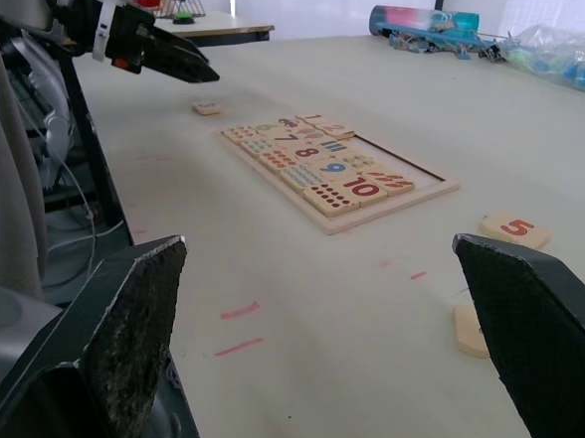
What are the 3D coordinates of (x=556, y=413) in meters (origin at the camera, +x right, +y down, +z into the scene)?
(0.045, 0.033, 0.066)

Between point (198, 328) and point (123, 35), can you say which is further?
point (123, 35)

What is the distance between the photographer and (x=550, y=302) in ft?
0.218

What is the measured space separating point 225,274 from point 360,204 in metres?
0.112

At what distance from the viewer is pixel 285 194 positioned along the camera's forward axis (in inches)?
11.55

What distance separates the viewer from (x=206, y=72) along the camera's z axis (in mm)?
453

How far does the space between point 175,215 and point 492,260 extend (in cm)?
22.3

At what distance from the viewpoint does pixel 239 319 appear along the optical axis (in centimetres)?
19.1

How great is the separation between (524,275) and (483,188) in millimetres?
258

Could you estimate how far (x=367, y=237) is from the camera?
0.823 feet

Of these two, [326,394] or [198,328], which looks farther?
[198,328]

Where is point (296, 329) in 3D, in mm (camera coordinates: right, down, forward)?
(2, 53, 187)

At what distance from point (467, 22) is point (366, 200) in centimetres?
70.8

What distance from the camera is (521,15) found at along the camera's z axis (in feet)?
2.761

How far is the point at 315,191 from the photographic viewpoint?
0.289 meters

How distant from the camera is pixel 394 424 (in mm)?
147

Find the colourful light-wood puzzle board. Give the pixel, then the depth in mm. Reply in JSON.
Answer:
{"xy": [335, 171], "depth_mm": 317}

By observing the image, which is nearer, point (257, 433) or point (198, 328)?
point (257, 433)
